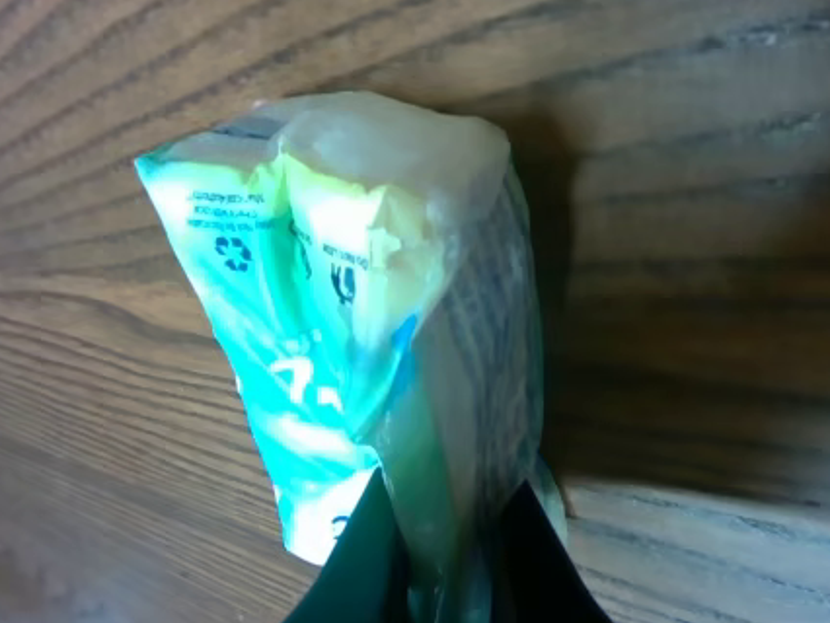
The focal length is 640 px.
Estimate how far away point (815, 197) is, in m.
0.064
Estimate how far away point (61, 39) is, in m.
0.118
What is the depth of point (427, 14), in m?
0.078
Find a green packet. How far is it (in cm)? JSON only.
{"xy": [341, 199], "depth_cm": 6.6}
